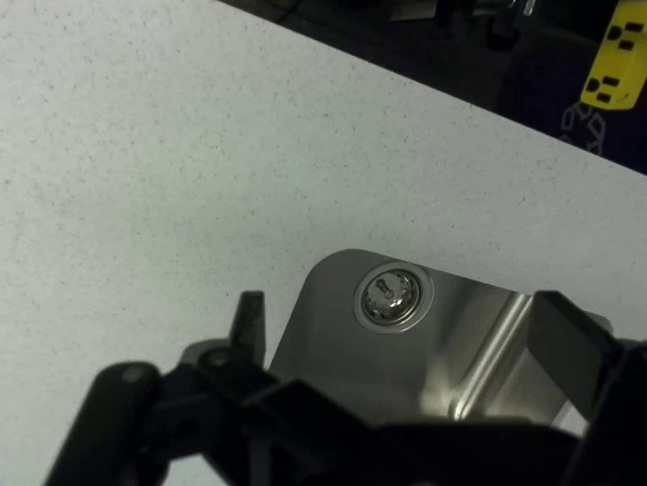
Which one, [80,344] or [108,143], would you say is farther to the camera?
[80,344]

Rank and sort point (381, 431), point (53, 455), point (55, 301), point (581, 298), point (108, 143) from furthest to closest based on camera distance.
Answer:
point (581, 298)
point (53, 455)
point (55, 301)
point (108, 143)
point (381, 431)

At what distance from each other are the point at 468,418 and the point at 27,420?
0.595 meters

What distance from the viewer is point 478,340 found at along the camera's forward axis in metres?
0.743

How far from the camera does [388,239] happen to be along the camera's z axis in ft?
1.520

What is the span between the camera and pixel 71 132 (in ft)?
1.187

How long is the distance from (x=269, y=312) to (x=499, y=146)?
0.845 ft

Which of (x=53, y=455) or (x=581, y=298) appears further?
(x=581, y=298)

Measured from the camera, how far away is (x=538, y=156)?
1.520ft

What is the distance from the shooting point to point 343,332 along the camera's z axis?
2.258ft

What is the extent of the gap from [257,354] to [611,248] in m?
0.505

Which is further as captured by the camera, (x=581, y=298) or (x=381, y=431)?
(x=581, y=298)

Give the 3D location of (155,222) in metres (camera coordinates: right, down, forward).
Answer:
(-0.140, -0.017, 0.405)

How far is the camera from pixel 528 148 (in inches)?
18.01

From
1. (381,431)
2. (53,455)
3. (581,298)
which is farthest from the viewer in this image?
(581,298)

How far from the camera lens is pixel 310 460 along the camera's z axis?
0.264 feet

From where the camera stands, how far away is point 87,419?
93 mm

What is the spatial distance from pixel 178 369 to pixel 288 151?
12.12 inches

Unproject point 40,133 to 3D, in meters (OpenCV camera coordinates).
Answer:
(-0.210, -0.081, 0.357)

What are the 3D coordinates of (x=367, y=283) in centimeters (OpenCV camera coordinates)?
(5.9, 5.6, 67.6)

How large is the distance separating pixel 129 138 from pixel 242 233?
120 millimetres

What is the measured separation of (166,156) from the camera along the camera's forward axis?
38.5 cm

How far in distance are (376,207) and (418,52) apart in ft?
0.478
